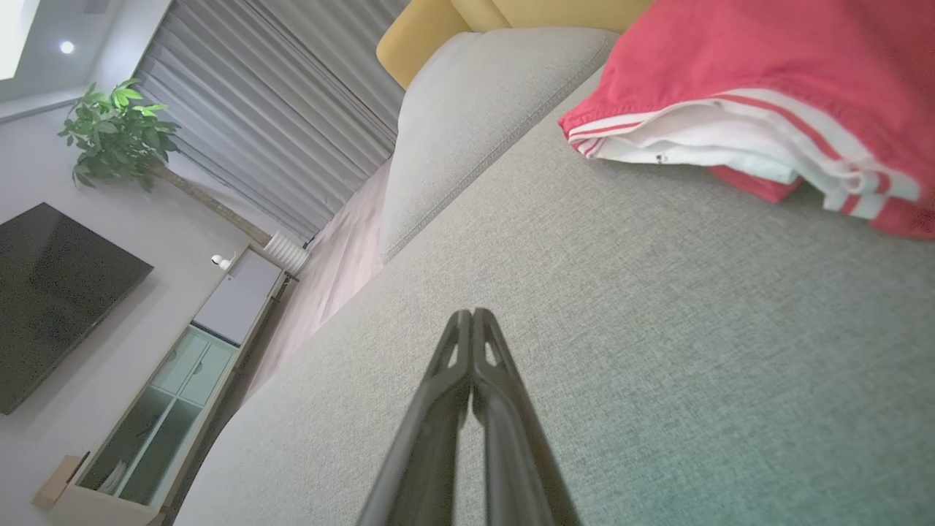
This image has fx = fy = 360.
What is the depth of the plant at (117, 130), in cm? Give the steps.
Physical size ≈ 72.2 cm
Opposite edges: (114, 178), (122, 82)
Size in the image = sqrt((122 - 114)^2 + (178 - 82)^2) = 96 px
Depth = focal length * physical size / size in the image = 360 * 72.2 / 96 = 270.8 cm
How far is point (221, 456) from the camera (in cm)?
48.9
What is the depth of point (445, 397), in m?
0.074
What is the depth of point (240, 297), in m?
2.534
